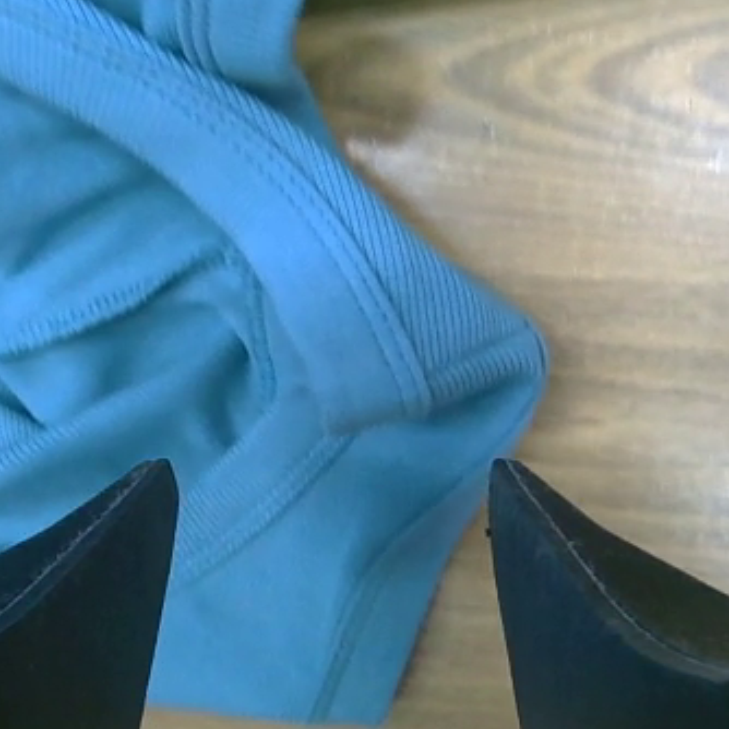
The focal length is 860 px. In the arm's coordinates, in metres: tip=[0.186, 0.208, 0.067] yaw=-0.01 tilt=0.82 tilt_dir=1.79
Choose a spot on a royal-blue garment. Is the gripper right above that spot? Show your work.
Royal-blue garment: at (20, 230)
Going straight down, the gripper lands at: (383, 443)
Offset right in the picture ≈ -0.076 m
Offset up in the picture ≈ 0.048 m
Picture right, in the arm's axes = (cos(yaw), sin(yaw)) = (cos(-0.01), sin(-0.01)) = (1.000, -0.010)
Picture up, in the arm's axes = (-sin(yaw), cos(yaw)) = (0.010, 1.000)
Move = offset right * picture right + offset up * picture up = -0.076 * (1.000, -0.010) + 0.048 * (0.010, 1.000) = (-0.076, 0.049) m
New position = tip + move = (0.186, 0.208) + (-0.076, 0.049) = (0.110, 0.257) m
Distance to move = sqrt((-0.076)^2 + 0.049^2) = 0.090 m
Lined up (within 0.02 m)? 0.090 >= 0.02, so no
